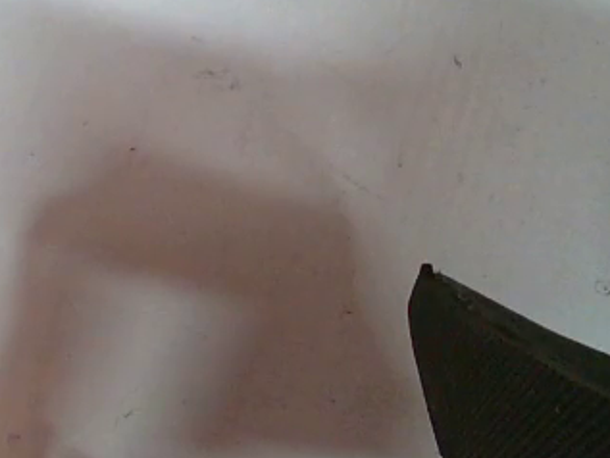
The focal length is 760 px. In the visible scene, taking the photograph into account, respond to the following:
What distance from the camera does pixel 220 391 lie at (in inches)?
6.86

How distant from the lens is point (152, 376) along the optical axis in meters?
0.174

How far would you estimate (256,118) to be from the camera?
0.192 m

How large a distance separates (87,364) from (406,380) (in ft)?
0.241

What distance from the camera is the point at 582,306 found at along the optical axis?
185mm

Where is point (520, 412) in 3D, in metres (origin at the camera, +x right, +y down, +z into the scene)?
(0.028, 0.024, 0.107)

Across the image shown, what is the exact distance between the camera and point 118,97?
0.629ft

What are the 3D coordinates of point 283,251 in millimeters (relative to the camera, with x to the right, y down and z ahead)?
(-5, 5, 184)

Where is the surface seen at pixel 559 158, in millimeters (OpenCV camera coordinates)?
(61, -17, 195)

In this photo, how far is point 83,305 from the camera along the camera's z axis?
0.177m

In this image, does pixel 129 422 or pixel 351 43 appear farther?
pixel 351 43

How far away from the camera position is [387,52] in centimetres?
19.9

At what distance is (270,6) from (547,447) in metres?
0.138

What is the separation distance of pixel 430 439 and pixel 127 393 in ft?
0.224

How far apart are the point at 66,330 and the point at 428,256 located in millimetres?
88

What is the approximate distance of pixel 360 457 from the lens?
6.81 inches

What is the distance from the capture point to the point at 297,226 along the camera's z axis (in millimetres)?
186

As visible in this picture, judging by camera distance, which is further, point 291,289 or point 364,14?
point 364,14

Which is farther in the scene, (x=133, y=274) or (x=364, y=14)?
(x=364, y=14)

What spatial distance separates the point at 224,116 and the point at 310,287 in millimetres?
49

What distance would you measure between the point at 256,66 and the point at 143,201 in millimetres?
46
